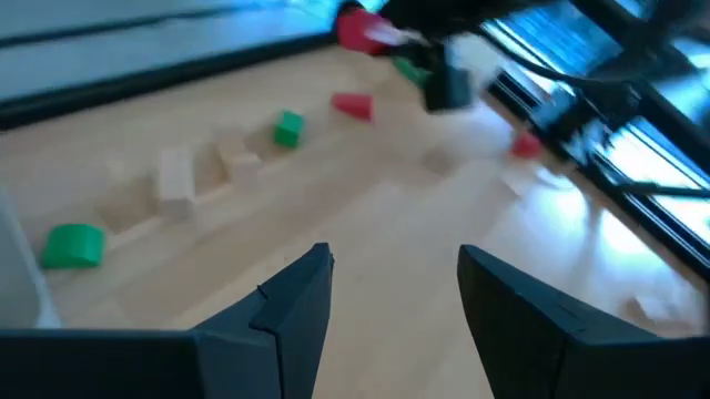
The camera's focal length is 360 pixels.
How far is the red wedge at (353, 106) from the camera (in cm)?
52.2
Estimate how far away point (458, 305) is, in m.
0.405
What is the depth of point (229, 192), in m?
0.380
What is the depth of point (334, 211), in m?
0.417
